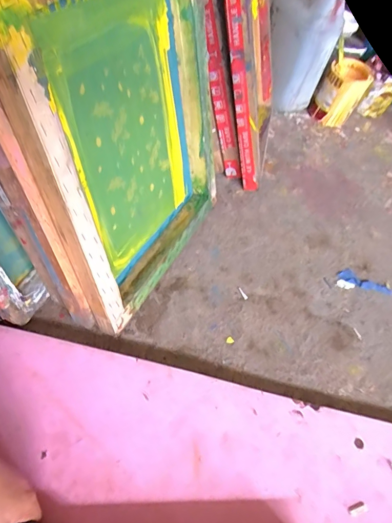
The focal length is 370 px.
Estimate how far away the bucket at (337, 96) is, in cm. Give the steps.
Edges: (357, 60), (322, 126)
Real size ≈ 20.2 cm
Apparent size = sqrt((357 - 322)^2 + (126 - 60)^2) = 75 px
Depth = focal length * real size / apparent size = 370 * 20.2 / 75 = 99.7 cm
